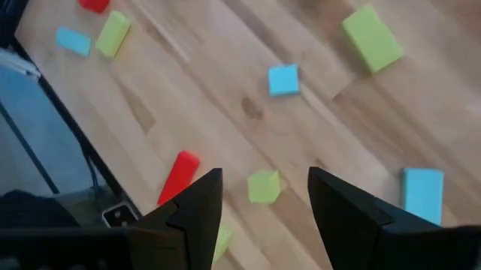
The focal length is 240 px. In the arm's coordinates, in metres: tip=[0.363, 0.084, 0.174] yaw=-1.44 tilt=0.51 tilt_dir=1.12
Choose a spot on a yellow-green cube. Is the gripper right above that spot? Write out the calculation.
Yellow-green cube: pixel (262, 186)
Spot straight below the gripper: (323, 140)
Gap right in the picture ~ -0.059 m
Gap up in the picture ~ -0.052 m
Picture right, in the arm's axes = (cos(yaw), sin(yaw)) = (cos(-1.44), sin(-1.44)) = (0.130, -0.991)
Picture up, in the arm's axes = (-sin(yaw), cos(yaw)) = (0.991, 0.130)
Move = gap right * picture right + gap up * picture up = -0.059 * (0.130, -0.991) + (-0.052) * (0.991, 0.130) = (-0.059, 0.052) m
New position = tip + move = (0.363, 0.084) + (-0.059, 0.052) = (0.304, 0.136) m
Length of the move = sqrt((-0.059)**2 + 0.052**2) = 0.079 m
Lined up (within 0.02 m)? 0.079 >= 0.02, so no
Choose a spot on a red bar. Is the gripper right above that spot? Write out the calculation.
Red bar: pixel (178, 177)
Spot straight below the gripper: (323, 140)
Gap right in the picture ~ -0.185 m
Gap up in the picture ~ -0.058 m
Picture right, in the arm's axes = (cos(yaw), sin(yaw)) = (cos(-1.44), sin(-1.44)) = (0.130, -0.991)
Picture up, in the arm's axes = (-sin(yaw), cos(yaw)) = (0.991, 0.130)
Move = gap right * picture right + gap up * picture up = -0.185 * (0.130, -0.991) + (-0.058) * (0.991, 0.130) = (-0.082, 0.176) m
New position = tip + move = (0.363, 0.084) + (-0.082, 0.176) = (0.281, 0.260) m
Length of the move = sqrt((-0.082)**2 + 0.176**2) = 0.194 m
Lined up (within 0.02 m)? 0.194 >= 0.02, so no
